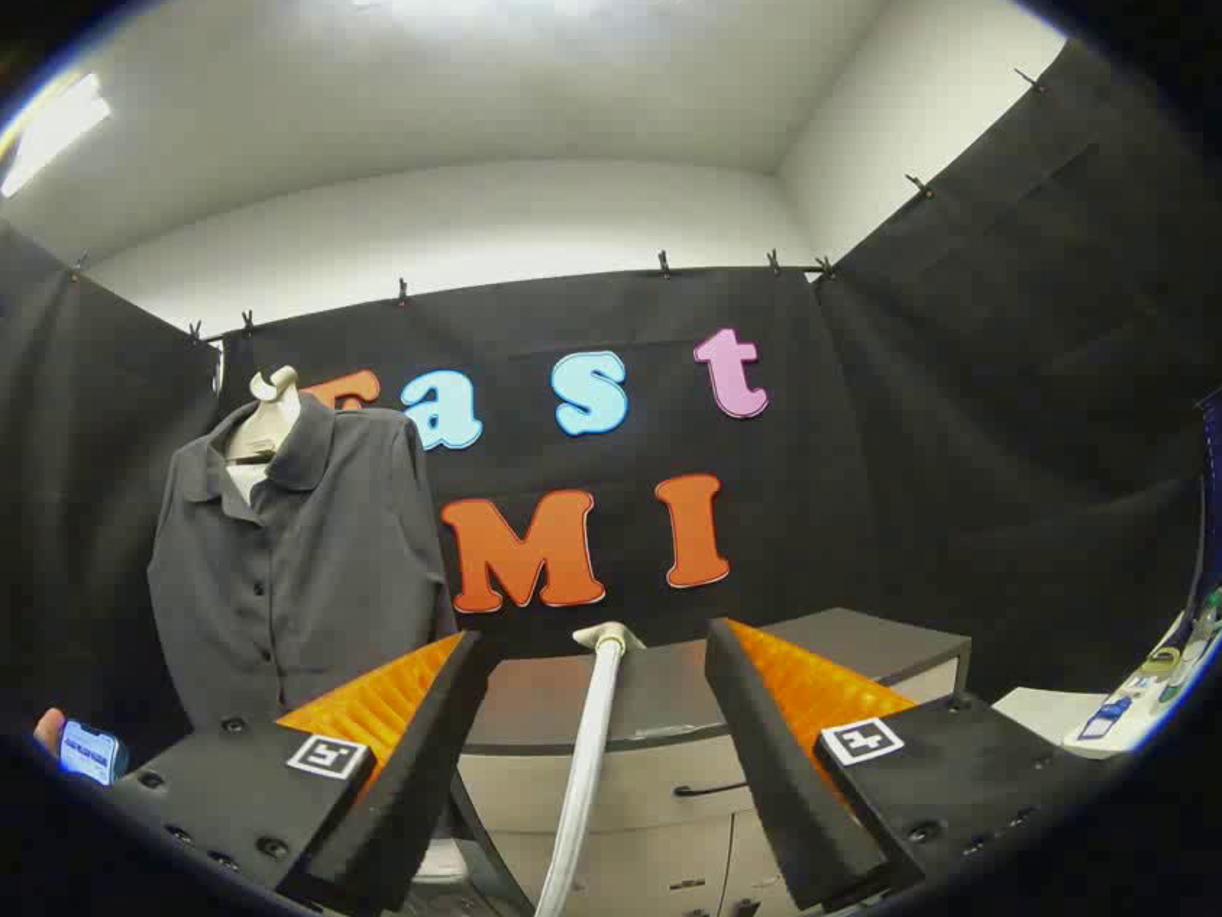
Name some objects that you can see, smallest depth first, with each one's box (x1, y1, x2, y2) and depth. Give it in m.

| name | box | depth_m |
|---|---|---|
| gray button-up shirt | [148, 393, 456, 729] | 0.477 |
| orange letter | [442, 490, 605, 613] | 1.149 |
| black curtain | [223, 268, 892, 658] | 1.207 |
| orange letter | [654, 474, 730, 588] | 1.215 |
| light blue letter | [400, 369, 482, 451] | 1.237 |
| orange letter | [301, 369, 381, 410] | 1.243 |
| light blue letter | [552, 351, 628, 436] | 1.280 |
| pink letter | [694, 327, 767, 417] | 1.342 |

